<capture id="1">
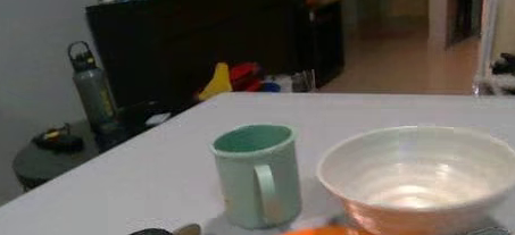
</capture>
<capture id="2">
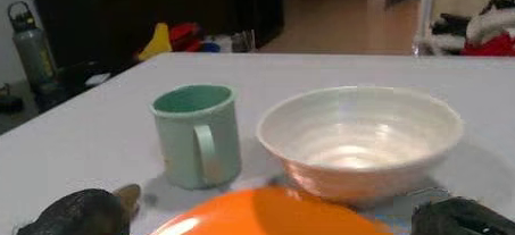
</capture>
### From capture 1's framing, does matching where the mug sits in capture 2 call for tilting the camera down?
yes

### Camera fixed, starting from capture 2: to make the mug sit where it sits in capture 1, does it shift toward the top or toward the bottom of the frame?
toward the bottom

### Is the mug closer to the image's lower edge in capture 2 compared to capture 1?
no

